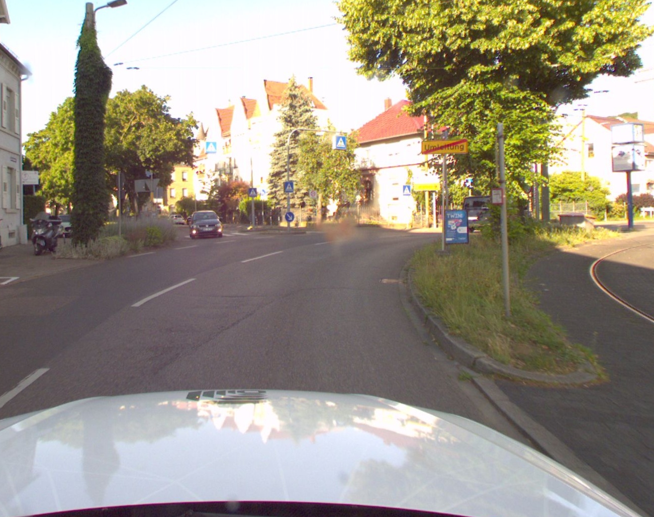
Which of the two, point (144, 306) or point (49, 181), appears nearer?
point (144, 306)

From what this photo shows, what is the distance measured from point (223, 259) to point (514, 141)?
372 inches

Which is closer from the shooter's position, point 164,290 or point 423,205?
point 164,290

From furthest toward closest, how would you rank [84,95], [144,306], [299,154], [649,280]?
[299,154] → [84,95] → [649,280] → [144,306]

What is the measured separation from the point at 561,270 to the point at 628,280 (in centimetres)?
165

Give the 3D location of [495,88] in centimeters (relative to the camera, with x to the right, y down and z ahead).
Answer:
(495, -520, 1596)

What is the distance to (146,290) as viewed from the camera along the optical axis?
26.2 feet

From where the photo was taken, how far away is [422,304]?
7258mm

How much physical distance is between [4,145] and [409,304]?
19.4 meters

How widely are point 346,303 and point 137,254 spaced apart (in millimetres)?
9895

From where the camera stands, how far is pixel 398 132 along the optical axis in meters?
41.7

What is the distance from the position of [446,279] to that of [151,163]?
1279 inches

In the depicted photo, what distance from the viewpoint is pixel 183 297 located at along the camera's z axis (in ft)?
24.7

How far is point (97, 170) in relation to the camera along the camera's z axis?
1467cm

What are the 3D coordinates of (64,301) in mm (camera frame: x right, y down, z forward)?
(-4173, 710, 7170)

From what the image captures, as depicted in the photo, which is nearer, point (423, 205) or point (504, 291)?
point (504, 291)

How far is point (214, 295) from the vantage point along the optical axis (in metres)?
7.94

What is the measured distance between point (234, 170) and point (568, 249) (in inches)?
2356

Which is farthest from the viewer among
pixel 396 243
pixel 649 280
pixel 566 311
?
pixel 396 243

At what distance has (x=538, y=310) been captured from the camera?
7593 millimetres

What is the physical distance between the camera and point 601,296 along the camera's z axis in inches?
370

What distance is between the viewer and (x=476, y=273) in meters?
8.41

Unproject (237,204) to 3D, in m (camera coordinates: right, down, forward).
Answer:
(-11.56, -6.56, 60.08)
